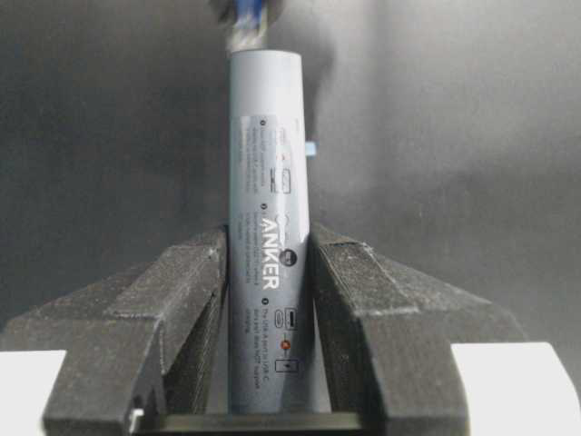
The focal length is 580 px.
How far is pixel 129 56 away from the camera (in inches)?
9.41

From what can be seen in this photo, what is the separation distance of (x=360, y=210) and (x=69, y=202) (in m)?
0.119

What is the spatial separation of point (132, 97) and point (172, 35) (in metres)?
0.031

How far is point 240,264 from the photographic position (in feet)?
0.472

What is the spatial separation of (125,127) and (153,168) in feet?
0.068

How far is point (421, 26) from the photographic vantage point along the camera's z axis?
9.43 inches

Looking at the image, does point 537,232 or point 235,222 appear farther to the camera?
point 537,232

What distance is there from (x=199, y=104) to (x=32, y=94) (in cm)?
6.7

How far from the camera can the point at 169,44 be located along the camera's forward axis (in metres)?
0.240

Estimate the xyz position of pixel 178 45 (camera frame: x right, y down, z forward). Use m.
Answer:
(-0.042, -0.070, 0.241)

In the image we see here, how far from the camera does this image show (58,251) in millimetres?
231

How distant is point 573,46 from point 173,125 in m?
0.167

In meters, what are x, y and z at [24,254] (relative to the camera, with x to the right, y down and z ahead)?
(-0.102, 0.016, 0.230)

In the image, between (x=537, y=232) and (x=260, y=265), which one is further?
(x=537, y=232)

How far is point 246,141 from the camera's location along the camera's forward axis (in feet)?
0.488

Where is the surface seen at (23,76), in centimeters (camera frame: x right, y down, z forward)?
(-10.4, -5.6, 23.3)

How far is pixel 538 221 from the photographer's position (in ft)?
0.778

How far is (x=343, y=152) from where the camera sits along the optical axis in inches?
9.46

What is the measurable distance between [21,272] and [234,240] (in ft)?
0.409

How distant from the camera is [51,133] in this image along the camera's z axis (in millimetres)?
233

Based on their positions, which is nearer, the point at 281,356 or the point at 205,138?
the point at 281,356
